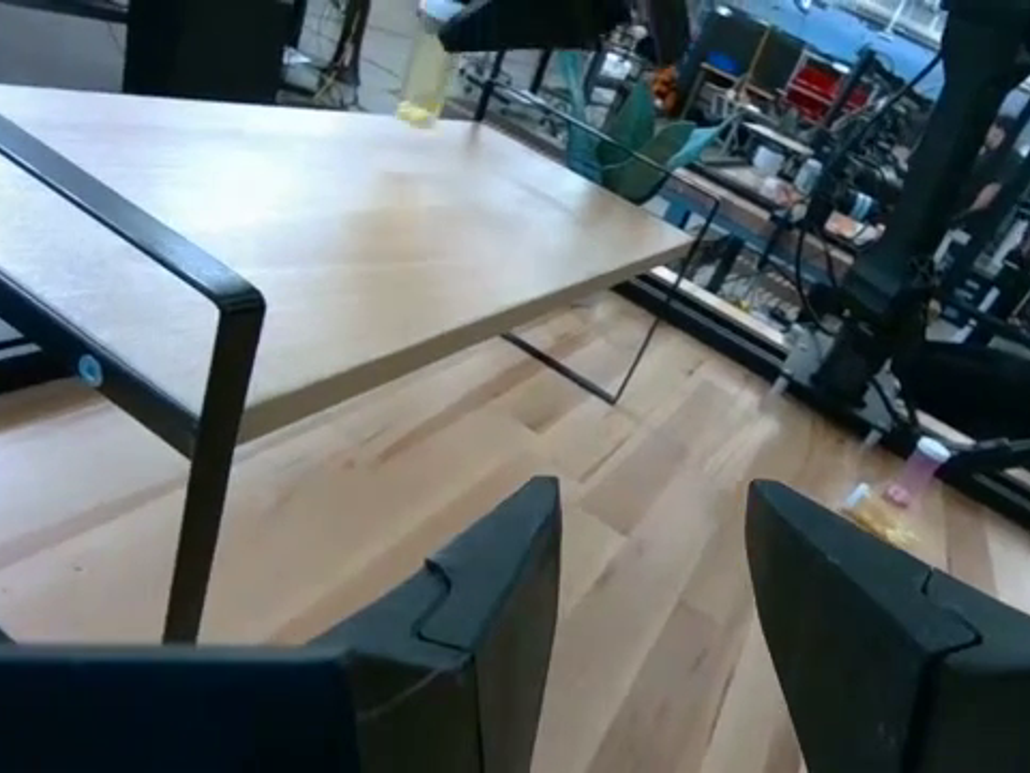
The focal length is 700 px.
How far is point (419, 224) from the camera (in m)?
0.304
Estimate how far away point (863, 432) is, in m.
0.713
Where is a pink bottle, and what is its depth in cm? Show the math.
Position in the image: (930, 454)
Edges: (895, 503), (939, 442)
Apparent size = √((939 - 895)² + (503 - 442)²) = 75 px
Real size ≈ 6.7 cm
Depth = focal length · real size / apparent size = 700 · 6.7 / 75 = 62.5 cm
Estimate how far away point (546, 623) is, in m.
0.090
